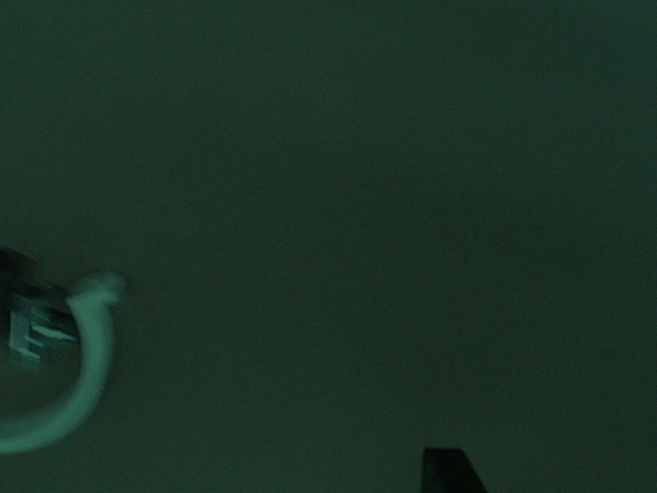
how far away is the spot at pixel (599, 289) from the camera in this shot About 53.1cm
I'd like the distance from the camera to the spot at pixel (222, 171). About 47.4cm
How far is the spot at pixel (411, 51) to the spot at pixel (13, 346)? About 30.0cm
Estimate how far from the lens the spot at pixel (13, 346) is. About 49.7cm
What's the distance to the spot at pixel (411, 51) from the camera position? About 45.2cm
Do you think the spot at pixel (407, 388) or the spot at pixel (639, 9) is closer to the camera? The spot at pixel (639, 9)
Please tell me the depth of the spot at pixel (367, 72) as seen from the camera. About 45.5cm
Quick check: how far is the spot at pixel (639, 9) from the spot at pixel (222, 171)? About 24.5cm
